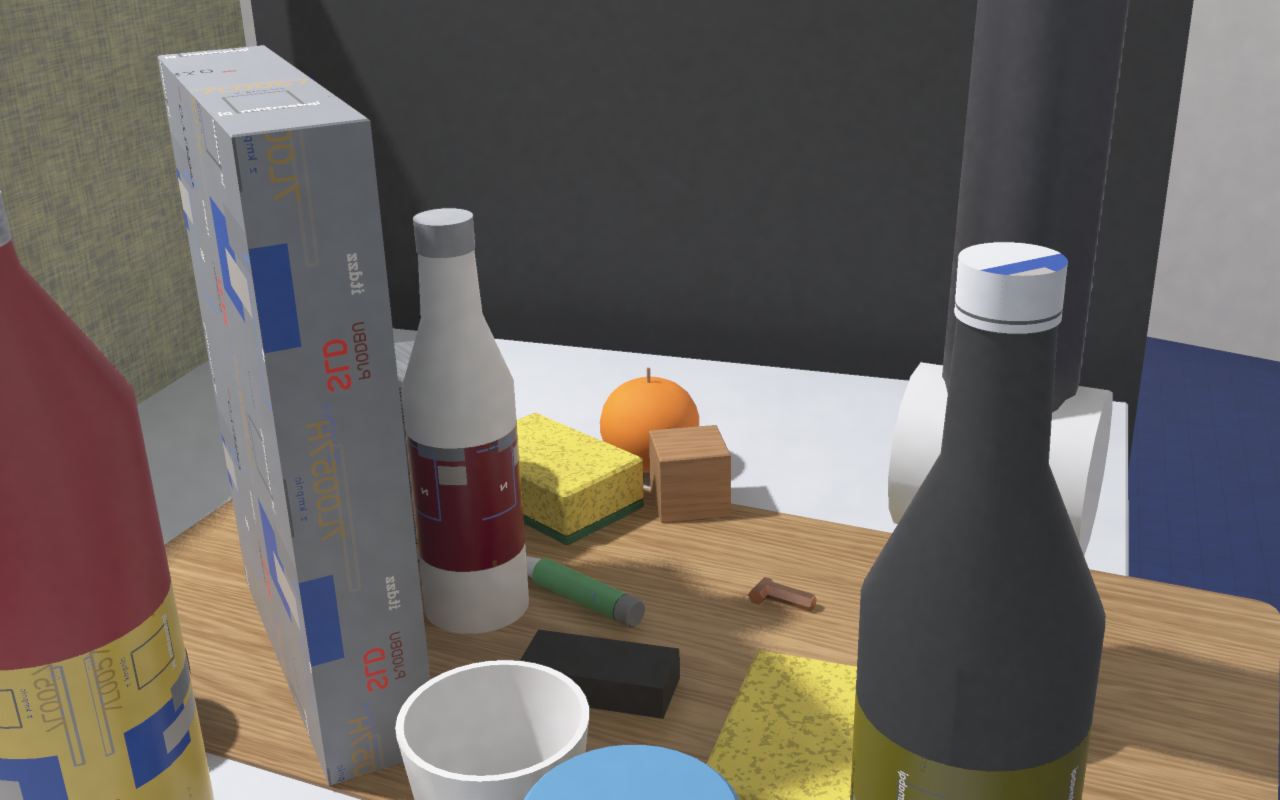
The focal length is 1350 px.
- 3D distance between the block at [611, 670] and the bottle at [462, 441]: 141 mm.
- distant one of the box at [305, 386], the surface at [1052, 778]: The box at [305, 386].
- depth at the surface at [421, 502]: 726 mm.
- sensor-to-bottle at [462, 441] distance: 701 mm.
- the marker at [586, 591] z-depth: 762 mm.
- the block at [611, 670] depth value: 684 mm.
